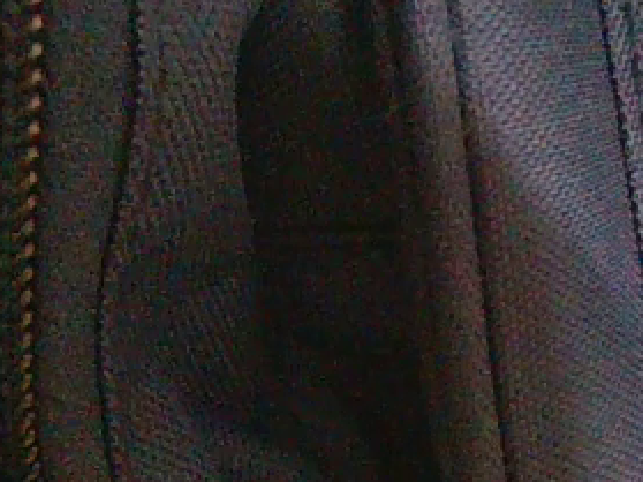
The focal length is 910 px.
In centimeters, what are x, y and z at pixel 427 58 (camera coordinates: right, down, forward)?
(1.0, -1.6, 8.2)

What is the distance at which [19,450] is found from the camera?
8.1 centimetres

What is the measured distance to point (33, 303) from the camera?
7.8 centimetres

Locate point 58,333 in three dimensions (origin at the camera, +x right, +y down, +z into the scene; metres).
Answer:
(-0.022, 0.008, 0.079)

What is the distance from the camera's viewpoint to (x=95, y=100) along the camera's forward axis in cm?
7.6

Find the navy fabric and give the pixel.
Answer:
(418, 427)

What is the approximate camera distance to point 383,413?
9.4 cm

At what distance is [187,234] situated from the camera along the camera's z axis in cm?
8.5

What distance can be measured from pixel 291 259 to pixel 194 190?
15 millimetres

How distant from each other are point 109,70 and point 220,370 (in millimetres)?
31

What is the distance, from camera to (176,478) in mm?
85

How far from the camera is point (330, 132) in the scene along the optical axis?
0.295ft

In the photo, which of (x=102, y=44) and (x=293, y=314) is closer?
(x=102, y=44)

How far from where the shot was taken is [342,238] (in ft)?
0.304

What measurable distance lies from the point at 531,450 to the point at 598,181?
0.027 meters

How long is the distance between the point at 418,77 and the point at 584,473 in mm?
42
